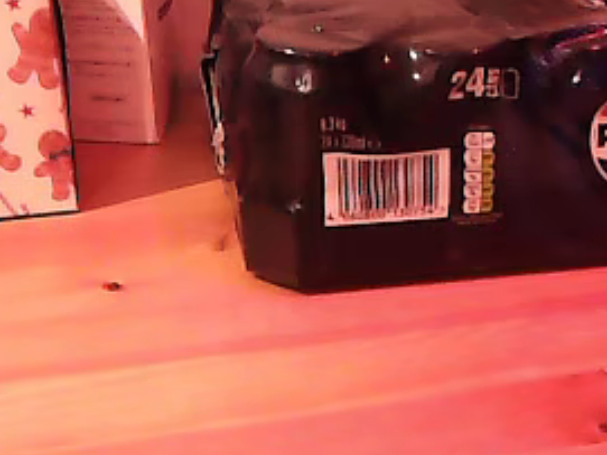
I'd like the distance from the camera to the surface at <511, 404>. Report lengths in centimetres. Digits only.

41.6

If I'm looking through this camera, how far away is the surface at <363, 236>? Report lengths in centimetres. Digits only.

48.5

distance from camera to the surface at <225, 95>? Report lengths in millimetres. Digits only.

514

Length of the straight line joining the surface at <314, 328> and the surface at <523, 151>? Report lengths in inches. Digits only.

5.1

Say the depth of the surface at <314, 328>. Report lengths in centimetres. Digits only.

47.3

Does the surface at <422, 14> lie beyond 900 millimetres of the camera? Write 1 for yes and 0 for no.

0

